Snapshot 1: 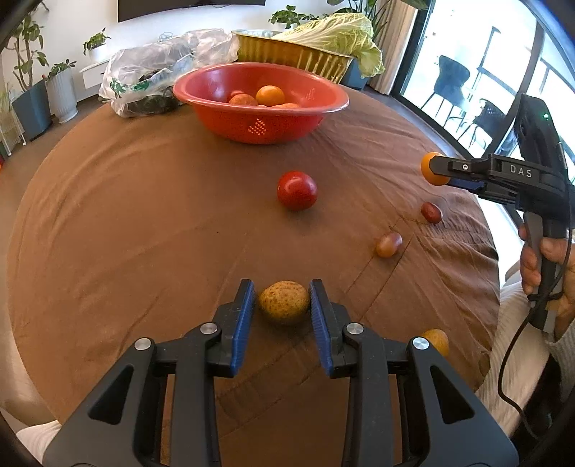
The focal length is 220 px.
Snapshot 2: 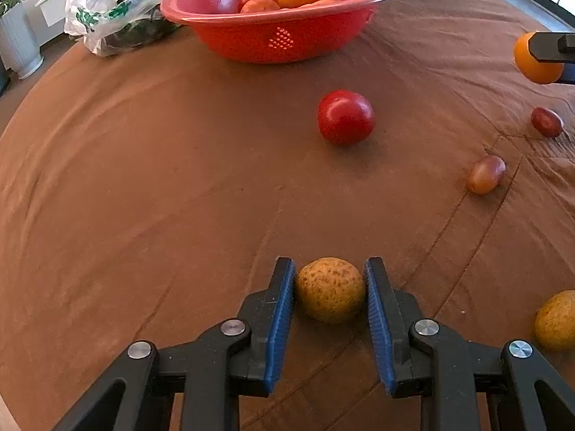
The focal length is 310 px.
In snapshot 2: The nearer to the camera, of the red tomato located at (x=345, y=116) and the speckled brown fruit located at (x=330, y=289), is the speckled brown fruit.
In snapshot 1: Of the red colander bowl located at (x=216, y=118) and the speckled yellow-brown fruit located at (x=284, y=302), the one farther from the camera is the red colander bowl.
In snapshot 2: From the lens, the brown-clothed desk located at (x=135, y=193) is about 6.1 in away.
